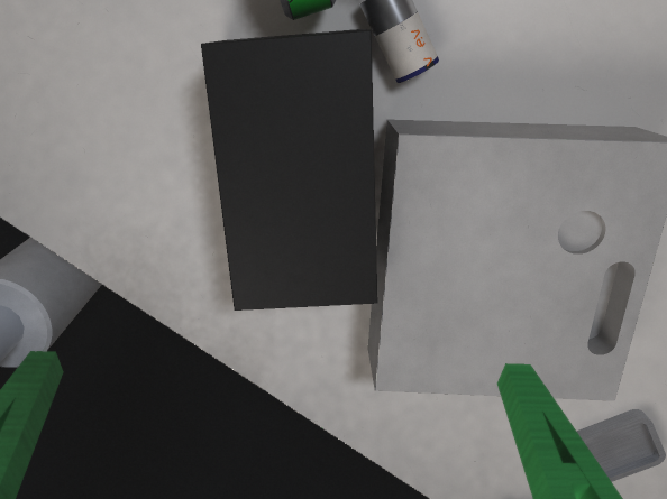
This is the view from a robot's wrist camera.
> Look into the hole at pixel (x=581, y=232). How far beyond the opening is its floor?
0.6 cm.
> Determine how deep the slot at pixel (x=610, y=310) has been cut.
2.4 cm.
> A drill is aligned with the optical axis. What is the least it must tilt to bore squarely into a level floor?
21°.
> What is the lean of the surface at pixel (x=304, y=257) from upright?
90°.
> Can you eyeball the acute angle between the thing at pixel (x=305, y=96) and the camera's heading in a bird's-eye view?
2°.
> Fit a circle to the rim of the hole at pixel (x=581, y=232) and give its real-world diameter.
3.3 cm.
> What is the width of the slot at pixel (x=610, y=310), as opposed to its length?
2.2 cm.
